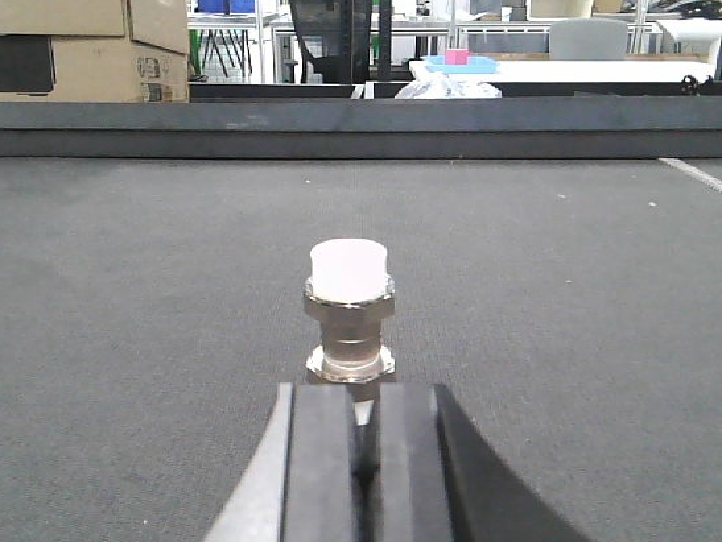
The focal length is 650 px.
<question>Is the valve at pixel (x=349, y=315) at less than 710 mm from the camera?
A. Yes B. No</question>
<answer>A. Yes</answer>
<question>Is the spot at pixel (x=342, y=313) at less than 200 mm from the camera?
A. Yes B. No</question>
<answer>B. No</answer>
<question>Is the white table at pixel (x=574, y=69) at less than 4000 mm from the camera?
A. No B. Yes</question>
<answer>B. Yes</answer>
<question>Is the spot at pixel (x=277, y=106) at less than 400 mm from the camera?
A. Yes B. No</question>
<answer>B. No</answer>
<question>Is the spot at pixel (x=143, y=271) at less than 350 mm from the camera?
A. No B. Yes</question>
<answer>A. No</answer>
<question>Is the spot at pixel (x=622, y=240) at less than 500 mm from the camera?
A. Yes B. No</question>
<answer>B. No</answer>
